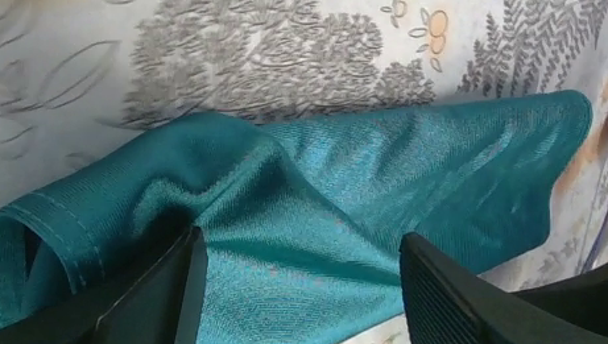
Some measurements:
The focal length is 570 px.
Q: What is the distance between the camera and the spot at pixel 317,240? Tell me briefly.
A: Looks like 173 mm.
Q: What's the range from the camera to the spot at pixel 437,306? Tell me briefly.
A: It's roughly 103 mm from the lens.
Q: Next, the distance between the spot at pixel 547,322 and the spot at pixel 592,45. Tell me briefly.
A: roughly 277 mm
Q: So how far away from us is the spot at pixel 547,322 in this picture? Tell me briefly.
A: 85 mm, roughly.
